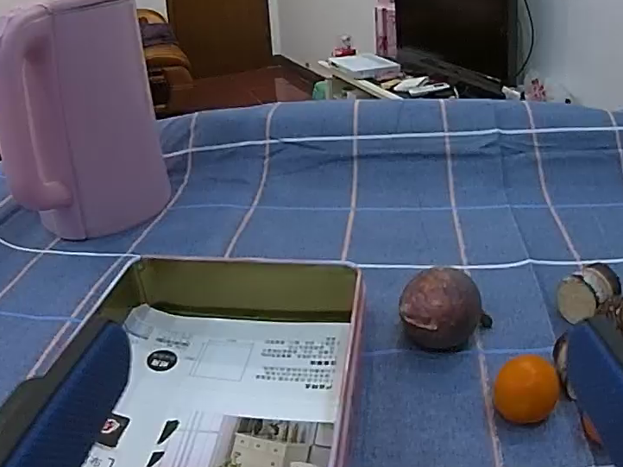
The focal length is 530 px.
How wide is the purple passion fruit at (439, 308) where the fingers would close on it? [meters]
The span of the purple passion fruit at (439, 308) from edge to edge is 0.048m.
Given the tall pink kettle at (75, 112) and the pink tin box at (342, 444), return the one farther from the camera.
Depth comparison of the tall pink kettle at (75, 112) and the pink tin box at (342, 444): the farther is the tall pink kettle.
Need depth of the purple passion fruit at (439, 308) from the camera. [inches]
Relative to the camera, the purple passion fruit at (439, 308) sits at a depth of 11.0in.
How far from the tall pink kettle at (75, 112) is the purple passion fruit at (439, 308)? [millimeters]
The estimated distance from the tall pink kettle at (75, 112) to the purple passion fruit at (439, 308) is 329mm.
